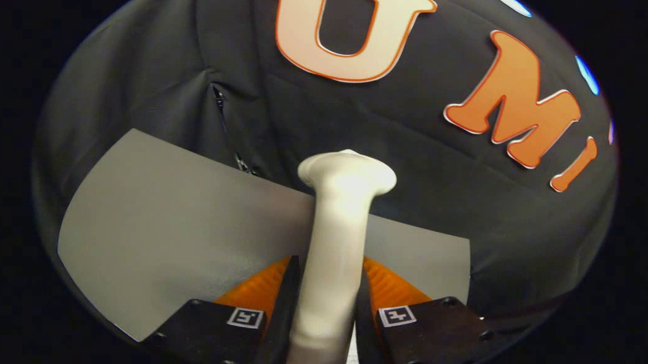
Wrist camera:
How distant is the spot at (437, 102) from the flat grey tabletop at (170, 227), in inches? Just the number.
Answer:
20.6
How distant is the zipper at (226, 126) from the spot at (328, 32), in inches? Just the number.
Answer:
20.7
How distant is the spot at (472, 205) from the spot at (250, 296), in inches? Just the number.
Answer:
28.2
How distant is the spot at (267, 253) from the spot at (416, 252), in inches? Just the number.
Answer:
5.2
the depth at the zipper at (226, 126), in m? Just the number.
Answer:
0.667
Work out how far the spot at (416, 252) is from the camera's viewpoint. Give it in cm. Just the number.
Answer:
16.4
